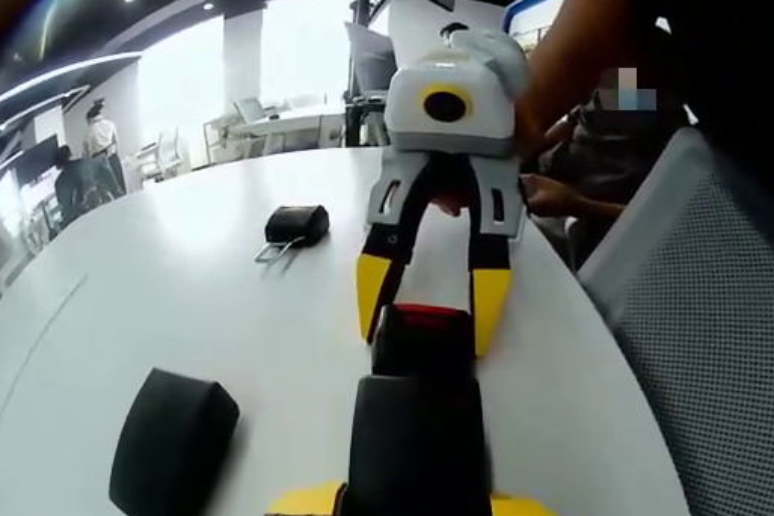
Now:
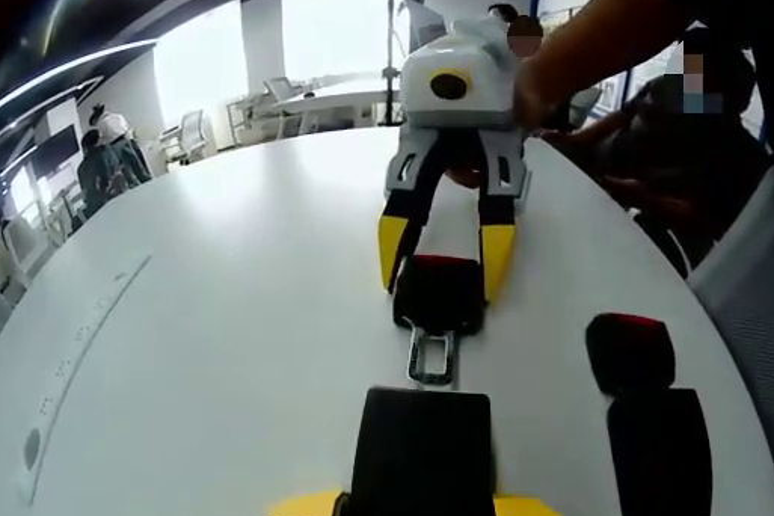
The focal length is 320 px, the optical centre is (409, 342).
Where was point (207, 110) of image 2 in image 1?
[183, 129]
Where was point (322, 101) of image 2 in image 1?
[287, 124]
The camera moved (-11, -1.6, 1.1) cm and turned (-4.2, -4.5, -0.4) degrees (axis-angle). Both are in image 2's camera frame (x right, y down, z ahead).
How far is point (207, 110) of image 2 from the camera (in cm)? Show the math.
Match in image 1: (183, 129)
Lens distortion: too large to triangulate
Depth ≈ 296.7 cm
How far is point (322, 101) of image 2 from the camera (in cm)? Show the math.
Match in image 1: (287, 124)
Lens distortion: too large to triangulate
Depth ≈ 140.7 cm
